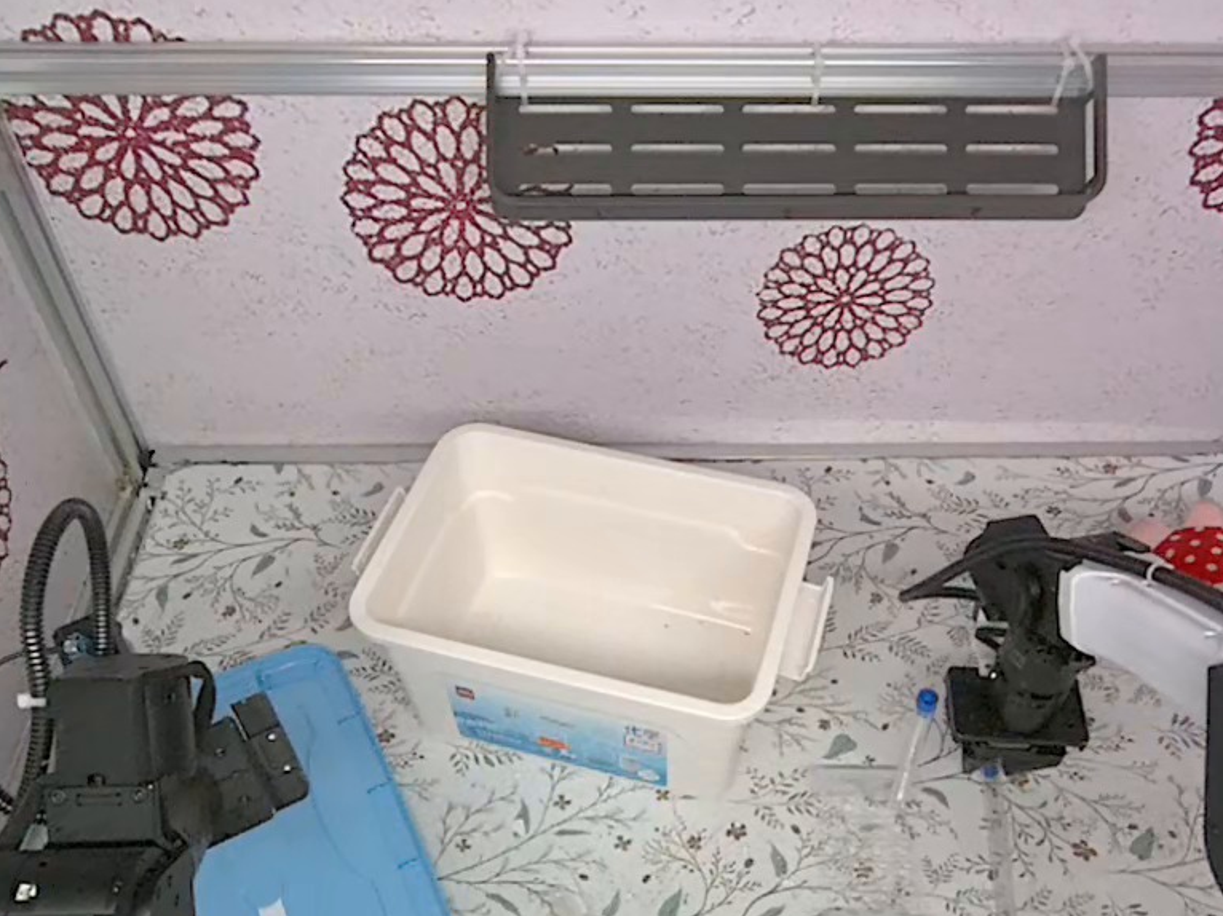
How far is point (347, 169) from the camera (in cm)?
103.5
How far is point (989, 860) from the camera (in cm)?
95.0
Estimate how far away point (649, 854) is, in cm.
95.5
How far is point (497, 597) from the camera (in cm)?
112.5
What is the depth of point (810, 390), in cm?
124.2
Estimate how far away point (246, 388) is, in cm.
120.8
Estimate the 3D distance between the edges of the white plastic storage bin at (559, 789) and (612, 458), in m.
0.280
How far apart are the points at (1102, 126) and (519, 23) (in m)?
0.462
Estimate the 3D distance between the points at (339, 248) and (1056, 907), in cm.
84.0
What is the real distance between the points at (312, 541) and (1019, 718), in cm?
68.3
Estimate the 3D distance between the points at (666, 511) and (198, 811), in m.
0.476
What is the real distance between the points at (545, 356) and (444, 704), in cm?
40.2
